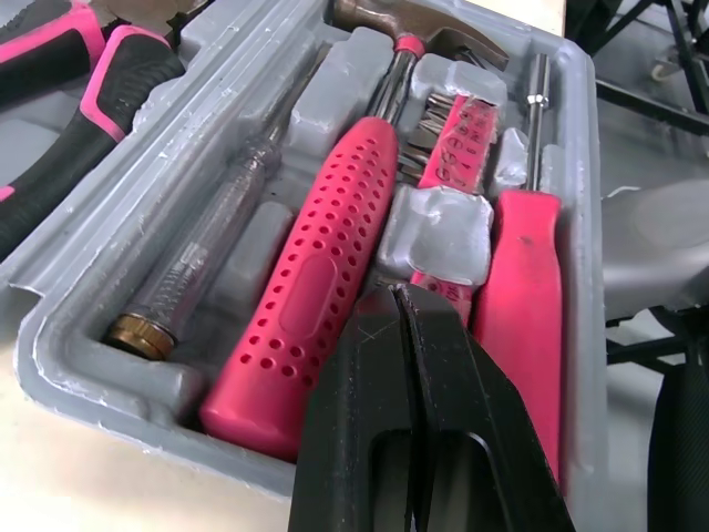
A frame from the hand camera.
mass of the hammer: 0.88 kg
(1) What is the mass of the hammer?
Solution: The hammer has a mass of 0.88 kg.
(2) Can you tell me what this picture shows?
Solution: A black gripper is positioned over an open grey plastic case holding hand tools, several of them with pink handles.
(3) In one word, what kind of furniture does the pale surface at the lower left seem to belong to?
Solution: Table
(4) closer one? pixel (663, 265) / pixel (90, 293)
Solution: Pixel (90, 293).
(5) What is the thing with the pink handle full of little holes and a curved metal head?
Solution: It is a claw hammer.
